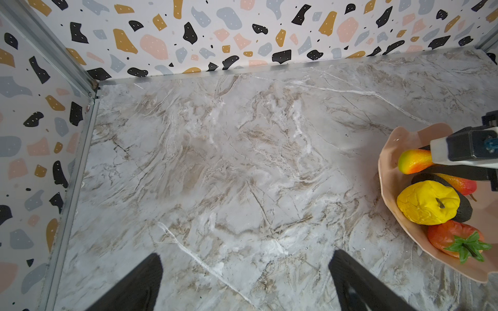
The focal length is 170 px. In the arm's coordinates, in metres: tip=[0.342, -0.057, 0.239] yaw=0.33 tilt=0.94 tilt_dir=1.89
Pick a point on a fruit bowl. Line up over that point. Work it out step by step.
Fruit bowl: at (403, 140)
Where the gripper would land: (242, 259)
Error right in the image ≈ 0.318 m
Error up in the image ≈ 0.193 m
Image right, in the arm's axes = (cos(yaw), sin(yaw)) = (cos(0.33), sin(0.33)) = (0.946, 0.324)
Image up, in the arm's axes = (-sin(yaw), cos(yaw)) = (-0.324, 0.946)
Move = error right · image right + error up · image up = 0.318 · (0.946, 0.324) + 0.193 · (-0.324, 0.946) = (0.238, 0.286) m
Goal = tip + move = (0.342, -0.057) + (0.238, 0.286) = (0.580, 0.229) m
Distance to move = √(0.238² + 0.286²) = 0.372 m
Lined up before moving (within 0.02 m)? 0.372 ≥ 0.02, so no
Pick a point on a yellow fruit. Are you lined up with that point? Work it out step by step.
Yellow fruit: at (428, 202)
Where the gripper would land: (242, 259)
Error right in the image ≈ 0.288 m
Error up in the image ≈ 0.073 m
Image right, in the arm's axes = (cos(yaw), sin(yaw)) = (cos(0.33), sin(0.33)) = (0.946, 0.324)
Image up, in the arm's axes = (-sin(yaw), cos(yaw)) = (-0.324, 0.946)
Move = error right · image right + error up · image up = 0.288 · (0.946, 0.324) + 0.073 · (-0.324, 0.946) = (0.249, 0.162) m
Goal = tip + move = (0.342, -0.057) + (0.249, 0.162) = (0.591, 0.105) m
Distance to move = √(0.249² + 0.162²) = 0.297 m
Lined up (within 0.02 m)? 0.297 ≥ 0.02, so no
